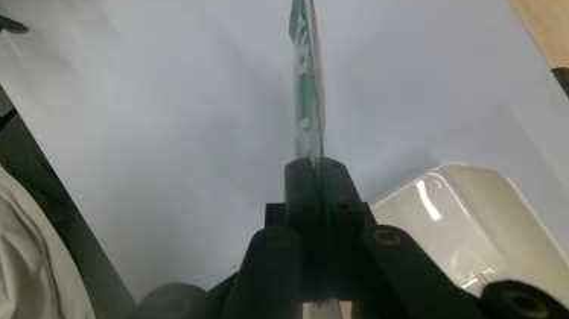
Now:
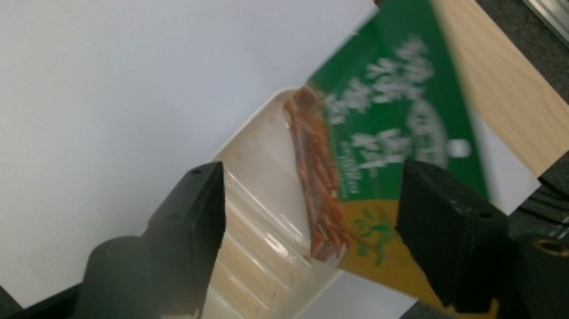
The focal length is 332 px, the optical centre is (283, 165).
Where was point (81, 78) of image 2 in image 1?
[229, 95]
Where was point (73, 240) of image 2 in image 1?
[190, 249]
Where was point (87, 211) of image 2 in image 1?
[208, 225]
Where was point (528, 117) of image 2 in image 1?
out of view
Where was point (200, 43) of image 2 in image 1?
[356, 84]
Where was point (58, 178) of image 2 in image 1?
[187, 187]
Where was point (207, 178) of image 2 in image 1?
on the gripper
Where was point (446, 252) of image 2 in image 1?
on the gripper
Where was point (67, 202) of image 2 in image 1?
[191, 212]
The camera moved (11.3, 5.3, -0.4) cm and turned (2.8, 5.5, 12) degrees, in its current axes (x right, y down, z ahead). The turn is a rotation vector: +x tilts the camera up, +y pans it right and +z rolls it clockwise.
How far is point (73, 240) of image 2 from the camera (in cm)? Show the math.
Same point in image 1: (190, 249)
Lens distortion: small
Corrected for the turn = (190, 249) rotated by (-2.8, -5.5, -12) degrees = (176, 291)
Shift in x = 176 − 73 = 103 px
Pixels from centre = 176 − 283 = -107 px
Depth = (focal length × move right − pixels from centre × move ahead) ÷ shift = (332 × 11.3 − (-107) × (-0.4)) ÷ 103 = (3751.6 − 42.8) ÷ 103 = 3708.8 ÷ 103 = 36.0 cm
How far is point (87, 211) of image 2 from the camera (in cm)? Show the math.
Same point in image 1: (208, 225)
Lens distortion: small
Corrected for the turn = (208, 225) rotated by (-2.8, -5.5, -12) degrees = (189, 262)
Shift in x = 189 − 87 = 102 px
Pixels from centre = 189 − 283 = -94 px
Depth = (focal length × move right − pixels from centre × move ahead) ÷ shift = (332 × 11.3 − (-94) × (-0.4)) ÷ 102 = (3751.6 − 37.6) ÷ 102 = 3714 ÷ 102 = 36.4 cm
